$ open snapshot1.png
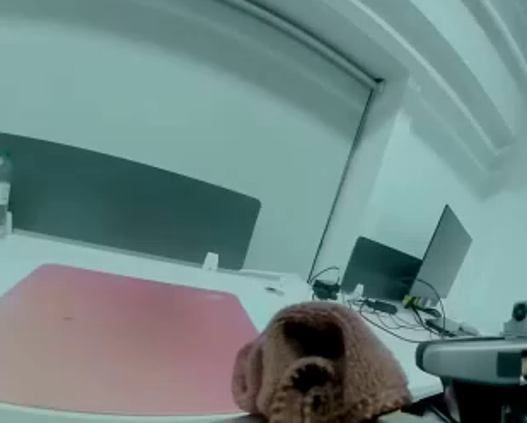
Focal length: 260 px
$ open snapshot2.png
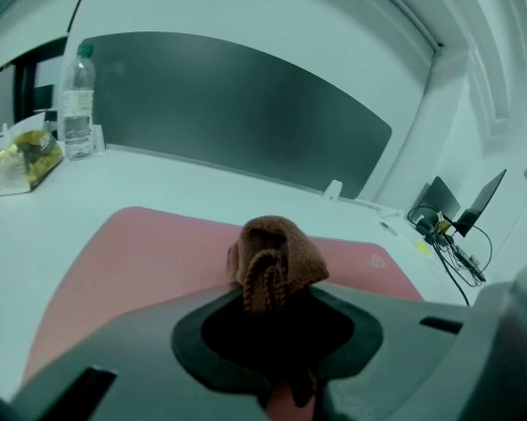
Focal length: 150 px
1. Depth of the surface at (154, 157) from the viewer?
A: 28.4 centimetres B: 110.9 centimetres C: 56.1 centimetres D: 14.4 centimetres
A
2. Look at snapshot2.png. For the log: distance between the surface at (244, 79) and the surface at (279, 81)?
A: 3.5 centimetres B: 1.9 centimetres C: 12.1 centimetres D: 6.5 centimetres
D
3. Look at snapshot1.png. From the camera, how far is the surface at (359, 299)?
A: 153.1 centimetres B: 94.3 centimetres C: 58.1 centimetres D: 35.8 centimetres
B
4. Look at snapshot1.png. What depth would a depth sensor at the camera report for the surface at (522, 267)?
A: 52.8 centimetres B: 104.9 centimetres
B
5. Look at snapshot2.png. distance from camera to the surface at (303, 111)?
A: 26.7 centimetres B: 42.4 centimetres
A
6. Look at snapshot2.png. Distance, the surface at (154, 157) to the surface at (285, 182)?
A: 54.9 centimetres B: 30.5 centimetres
B
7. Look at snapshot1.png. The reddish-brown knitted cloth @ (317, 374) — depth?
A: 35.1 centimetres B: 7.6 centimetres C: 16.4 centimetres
B
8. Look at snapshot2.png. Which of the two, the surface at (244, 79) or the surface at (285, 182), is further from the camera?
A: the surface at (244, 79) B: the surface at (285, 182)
B
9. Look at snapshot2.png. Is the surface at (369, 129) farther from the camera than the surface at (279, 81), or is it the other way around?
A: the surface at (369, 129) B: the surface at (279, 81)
A
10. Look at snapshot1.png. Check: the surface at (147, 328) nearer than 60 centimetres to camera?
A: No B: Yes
B
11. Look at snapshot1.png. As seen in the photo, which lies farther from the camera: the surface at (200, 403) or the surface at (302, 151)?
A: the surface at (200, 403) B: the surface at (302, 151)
B
